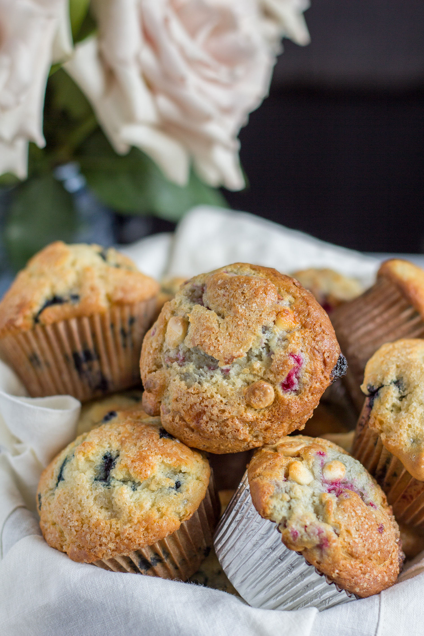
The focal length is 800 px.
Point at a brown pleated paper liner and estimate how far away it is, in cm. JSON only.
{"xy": [174, 546], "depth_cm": 28.3}
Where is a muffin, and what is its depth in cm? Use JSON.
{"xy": [239, 359], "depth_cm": 27.3}
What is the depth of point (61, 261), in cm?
34.3
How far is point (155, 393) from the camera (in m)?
0.28
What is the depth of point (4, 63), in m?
0.35
